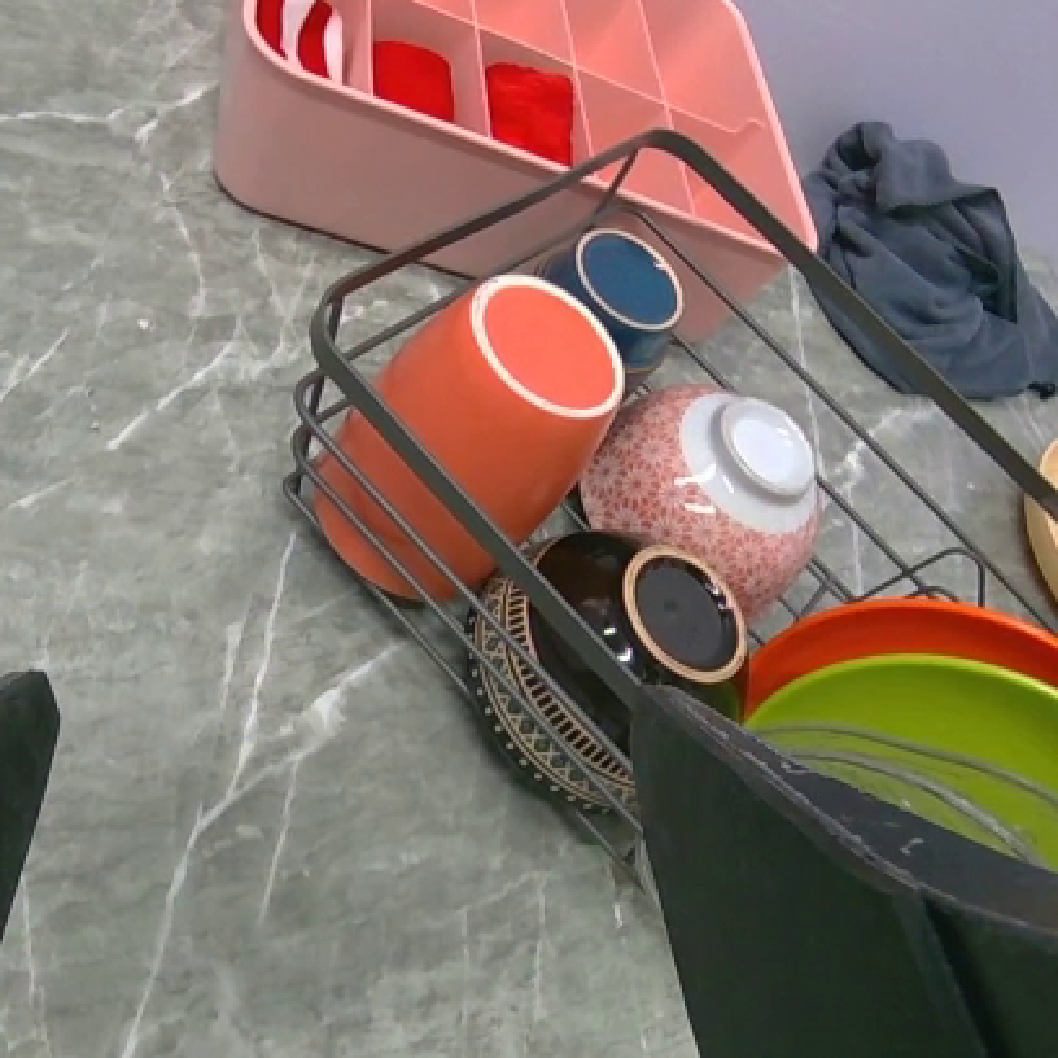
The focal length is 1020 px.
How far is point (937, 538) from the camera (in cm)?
59.0
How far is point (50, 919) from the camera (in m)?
0.31
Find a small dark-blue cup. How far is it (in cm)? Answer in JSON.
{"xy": [610, 270], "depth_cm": 39.7}
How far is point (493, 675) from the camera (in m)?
0.35
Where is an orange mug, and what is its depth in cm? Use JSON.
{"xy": [506, 387], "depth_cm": 30.7}
